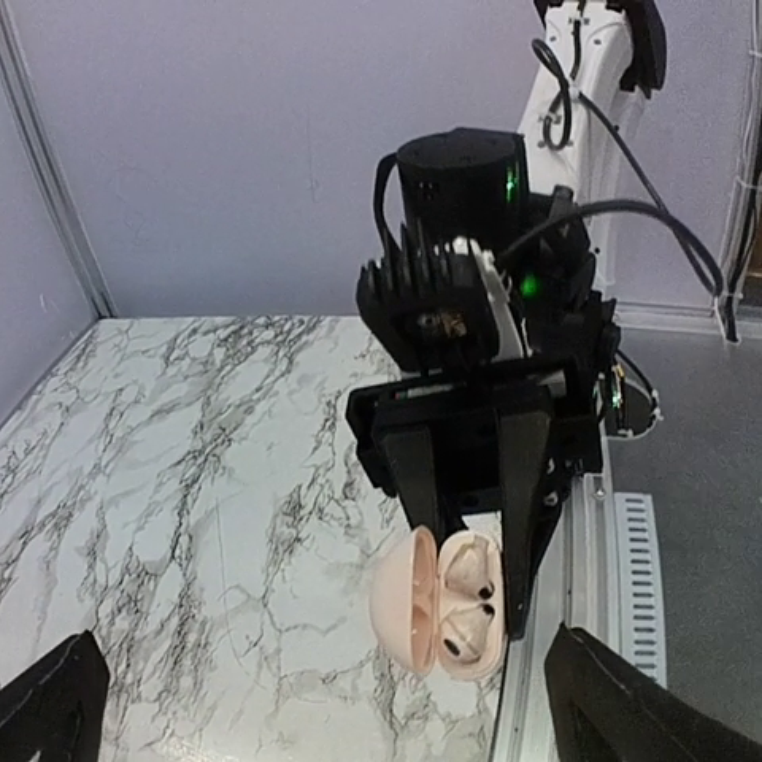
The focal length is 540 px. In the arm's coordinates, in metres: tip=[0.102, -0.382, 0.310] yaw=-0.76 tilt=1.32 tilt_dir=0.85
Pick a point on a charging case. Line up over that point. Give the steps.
Charging case: at (435, 602)
Spot straight below the gripper: below the picture
Offset right in the picture: about 0.027 m
Offset up in the picture: about 0.041 m
Picture right, in the arm's axes = (cos(yaw), sin(yaw)) = (cos(-0.76), sin(-0.76)) = (0.725, -0.689)
Picture up, in the arm's axes = (-sin(yaw), cos(yaw)) = (0.689, 0.725)
Move = offset right * picture right + offset up * picture up = 0.027 * (0.725, -0.689) + 0.041 * (0.689, 0.725) = (0.048, 0.011) m
Target = tip + move = (0.102, -0.382) + (0.048, 0.011) = (0.150, -0.371) m
Distance to move = sqrt(0.048^2 + 0.011^2) = 0.049 m
Already lined up (within 0.02 m)? 0.049 >= 0.02, so no
